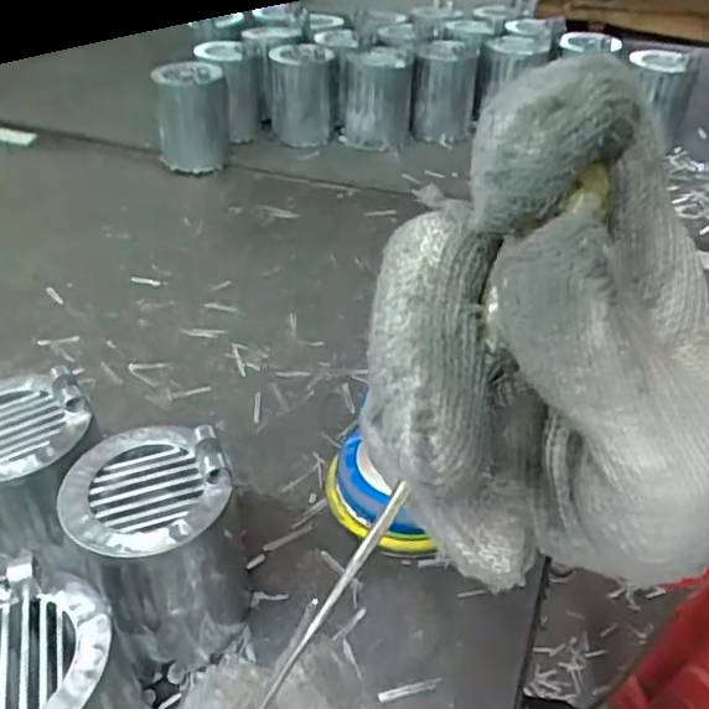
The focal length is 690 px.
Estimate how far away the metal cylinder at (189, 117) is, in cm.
89.7
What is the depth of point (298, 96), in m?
0.943
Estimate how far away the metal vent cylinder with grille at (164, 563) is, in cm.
38.8
